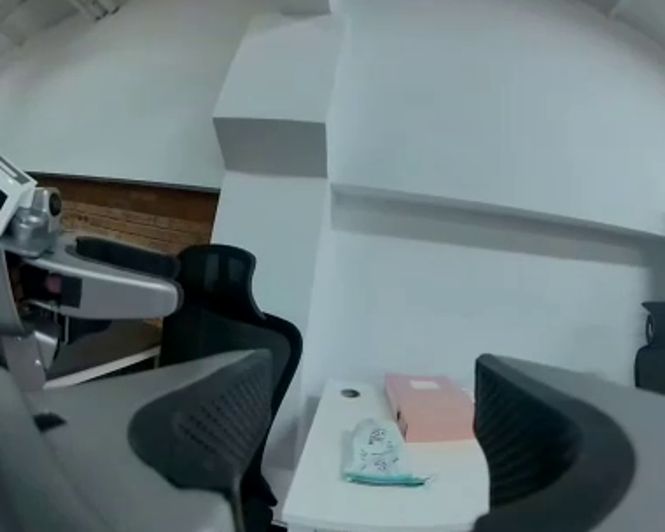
Operator: Say the depth of the pouch @ (x=378, y=454).
Robot: Looking through the camera, the pouch @ (x=378, y=454) is about 53.7 cm away.
Operator: Depth ordering question: pixel (x=604, y=154) in front of pixel (x=606, y=300) relative to the camera?
Robot: Yes.
Operator: From the viewpoint of this shot, is pixel (x=422, y=286) under 220 cm away?
Robot: Yes.
